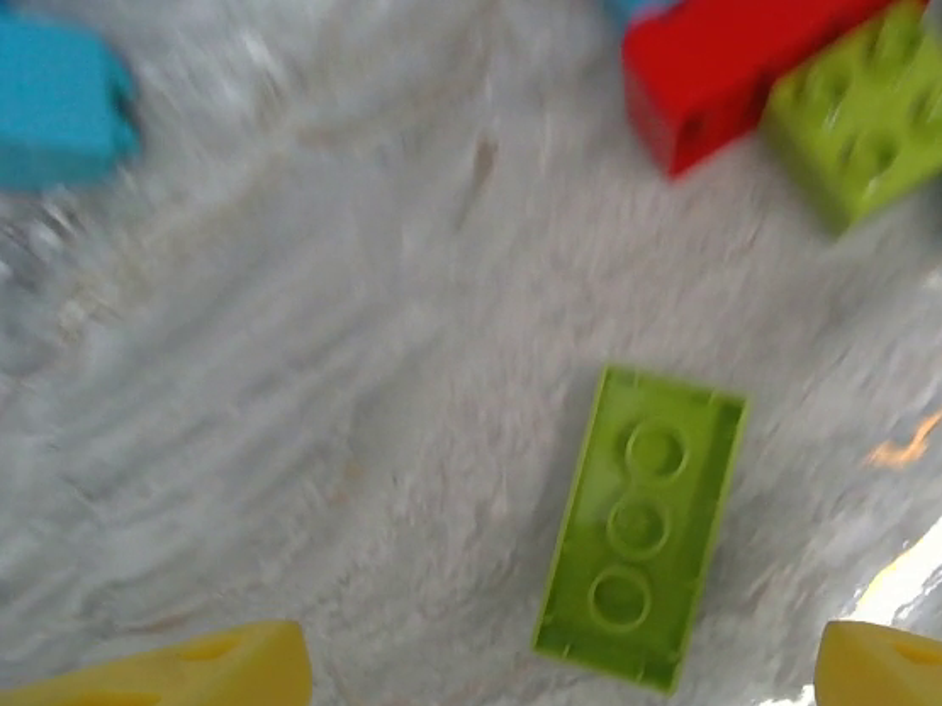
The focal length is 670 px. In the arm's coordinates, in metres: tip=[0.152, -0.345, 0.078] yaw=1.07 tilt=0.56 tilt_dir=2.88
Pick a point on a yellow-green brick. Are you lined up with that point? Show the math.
Yellow-green brick: at (642, 528)
Spot straight below the gripper: (595, 594)
Offset right in the image ~ 0.010 m
Offset up in the image ~ 0.015 m
Image right, in the arm's axes = (cos(yaw), sin(yaw)) = (cos(1.07), sin(1.07)) = (0.480, 0.877)
Image up, in the arm's axes = (-sin(yaw), cos(yaw)) = (-0.877, 0.480)
Move = offset right * image right + offset up * image up = 0.010 * (0.480, 0.877) + 0.015 * (-0.877, 0.480) = (-0.008, 0.016) m
New position = tip + move = (0.152, -0.345) + (-0.008, 0.016) = (0.144, -0.329) m
Distance to move = sqrt((-0.008)**2 + 0.016**2) = 0.018 m
Lined up (within 0.02 m)? 0.018 < 0.02, so yes
